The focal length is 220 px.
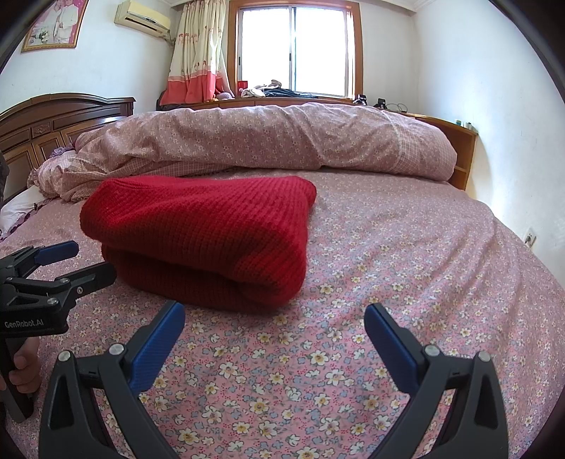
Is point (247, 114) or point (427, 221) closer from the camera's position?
point (427, 221)

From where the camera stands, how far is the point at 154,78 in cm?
167.9

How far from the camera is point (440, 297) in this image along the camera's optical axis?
154mm

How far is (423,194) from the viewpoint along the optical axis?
405mm

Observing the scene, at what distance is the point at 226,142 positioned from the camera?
17.64 inches

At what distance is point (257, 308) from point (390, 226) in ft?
0.758

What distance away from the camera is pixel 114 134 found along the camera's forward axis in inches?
18.37

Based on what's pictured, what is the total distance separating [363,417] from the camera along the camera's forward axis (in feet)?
0.298

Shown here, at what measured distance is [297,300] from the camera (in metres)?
0.178

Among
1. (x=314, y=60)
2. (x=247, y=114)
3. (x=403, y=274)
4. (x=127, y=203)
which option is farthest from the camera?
(x=314, y=60)

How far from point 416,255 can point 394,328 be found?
0.190m

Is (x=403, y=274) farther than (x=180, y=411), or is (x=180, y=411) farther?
(x=403, y=274)

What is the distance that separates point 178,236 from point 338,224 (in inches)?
8.59

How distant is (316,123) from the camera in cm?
46.5

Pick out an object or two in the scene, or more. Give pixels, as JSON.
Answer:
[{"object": "dark wooden headboard", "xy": [53, 123]}, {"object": "wooden shelf", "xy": [459, 148]}]

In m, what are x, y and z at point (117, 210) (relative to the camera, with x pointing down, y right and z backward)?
(-0.027, -0.138, -0.154)

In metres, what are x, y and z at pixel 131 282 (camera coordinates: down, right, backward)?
(0.042, -0.143, -0.182)

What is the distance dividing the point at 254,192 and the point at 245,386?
14.8cm
